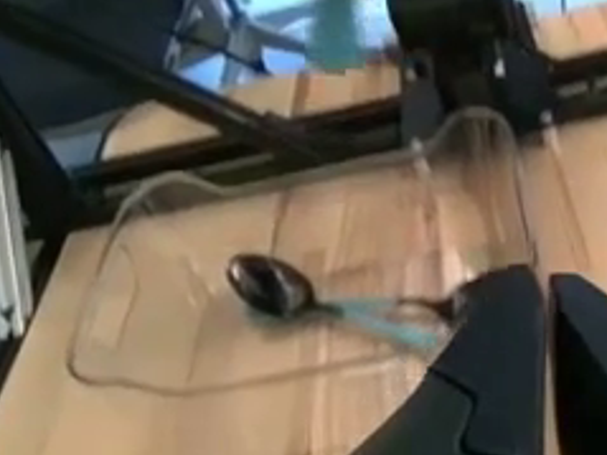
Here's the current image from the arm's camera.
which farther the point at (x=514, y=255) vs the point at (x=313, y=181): point at (x=313, y=181)
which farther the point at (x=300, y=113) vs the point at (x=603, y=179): point at (x=300, y=113)
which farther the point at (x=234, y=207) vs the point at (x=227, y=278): point at (x=234, y=207)
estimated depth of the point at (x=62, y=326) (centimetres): 66
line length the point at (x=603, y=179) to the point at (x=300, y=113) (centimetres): 29
